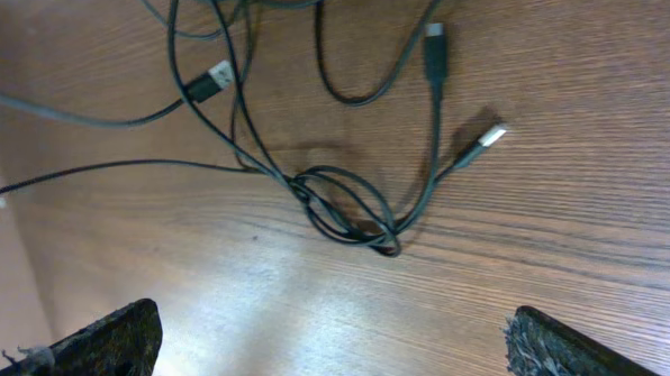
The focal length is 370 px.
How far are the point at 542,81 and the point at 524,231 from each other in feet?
0.260

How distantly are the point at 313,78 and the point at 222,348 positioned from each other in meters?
0.324

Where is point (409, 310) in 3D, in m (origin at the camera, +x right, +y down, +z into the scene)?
(0.052, 0.085, 0.253)

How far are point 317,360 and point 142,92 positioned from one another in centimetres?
32.2

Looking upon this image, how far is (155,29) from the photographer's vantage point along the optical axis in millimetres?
346

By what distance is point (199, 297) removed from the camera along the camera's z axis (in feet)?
1.361

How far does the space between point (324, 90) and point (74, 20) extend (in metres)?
0.377

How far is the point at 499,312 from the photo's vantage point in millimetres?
216

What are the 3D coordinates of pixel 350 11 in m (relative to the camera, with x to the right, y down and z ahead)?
(0.009, -0.110, 0.227)

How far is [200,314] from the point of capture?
42.4 centimetres

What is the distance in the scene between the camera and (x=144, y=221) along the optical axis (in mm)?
449

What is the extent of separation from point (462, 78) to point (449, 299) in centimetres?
13.6

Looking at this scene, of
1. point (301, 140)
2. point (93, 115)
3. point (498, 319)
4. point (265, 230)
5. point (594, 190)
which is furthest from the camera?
point (93, 115)

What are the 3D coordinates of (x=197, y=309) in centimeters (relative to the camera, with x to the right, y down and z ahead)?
(-16.0, 14.1, 42.4)

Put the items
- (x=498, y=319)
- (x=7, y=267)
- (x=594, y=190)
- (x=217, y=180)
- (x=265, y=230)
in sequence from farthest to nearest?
(x=7, y=267)
(x=217, y=180)
(x=265, y=230)
(x=498, y=319)
(x=594, y=190)

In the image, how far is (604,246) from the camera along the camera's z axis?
0.581 ft

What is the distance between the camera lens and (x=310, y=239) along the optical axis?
0.292 metres

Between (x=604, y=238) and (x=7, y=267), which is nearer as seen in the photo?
(x=604, y=238)

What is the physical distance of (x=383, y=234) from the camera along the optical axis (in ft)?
0.808

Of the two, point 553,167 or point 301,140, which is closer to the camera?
point 553,167

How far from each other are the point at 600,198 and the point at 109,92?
1.569 feet

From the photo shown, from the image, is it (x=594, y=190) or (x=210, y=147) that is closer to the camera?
(x=594, y=190)

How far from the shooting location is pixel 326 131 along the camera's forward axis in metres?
0.259
